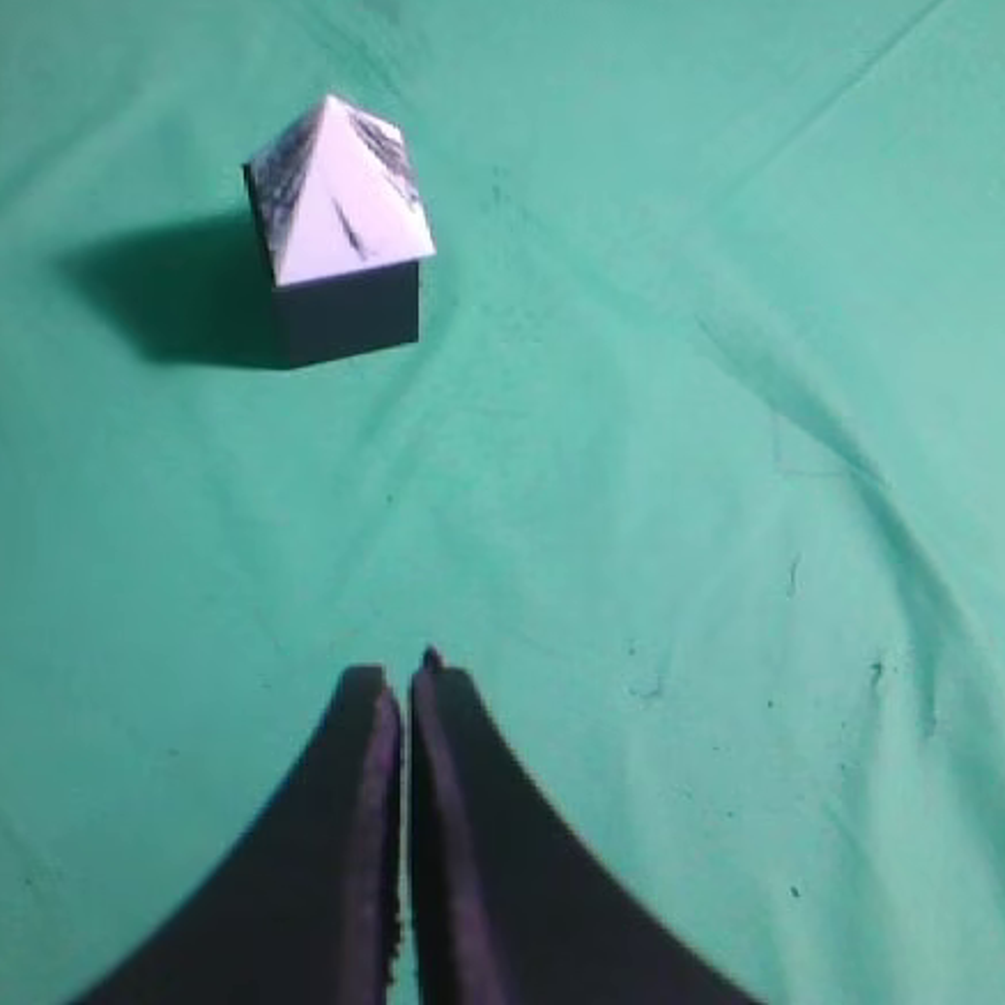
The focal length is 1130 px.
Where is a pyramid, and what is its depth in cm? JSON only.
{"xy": [336, 194], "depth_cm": 40.4}
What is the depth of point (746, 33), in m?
0.555
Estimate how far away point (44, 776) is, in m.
0.392
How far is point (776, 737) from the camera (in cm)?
41.4
